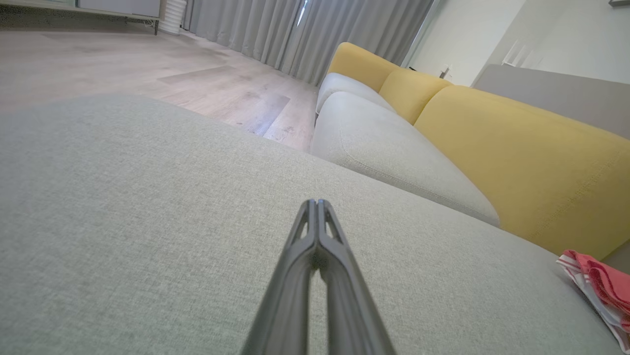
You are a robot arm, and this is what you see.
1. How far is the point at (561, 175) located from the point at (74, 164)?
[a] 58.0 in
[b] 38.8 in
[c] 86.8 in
b
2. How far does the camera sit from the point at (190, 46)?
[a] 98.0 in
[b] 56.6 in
a
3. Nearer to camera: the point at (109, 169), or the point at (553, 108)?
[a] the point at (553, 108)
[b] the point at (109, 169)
b
